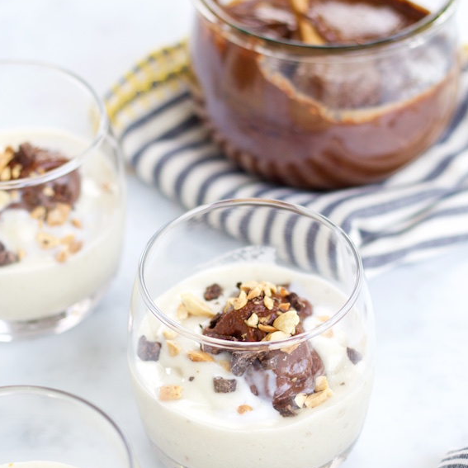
<question>From where this photo was taken, how far away is the glass dessert cup located at column 257, row 349?
(A) 82.0 cm (B) 46.2 cm</question>
<answer>(B)</answer>
<question>Which object lies further away from the lens, the chocolate sauce in bowl located at column 324, row 86 or the creamy white dessert located at column 239, row 410?
(A) the chocolate sauce in bowl (B) the creamy white dessert</question>
<answer>(A)</answer>
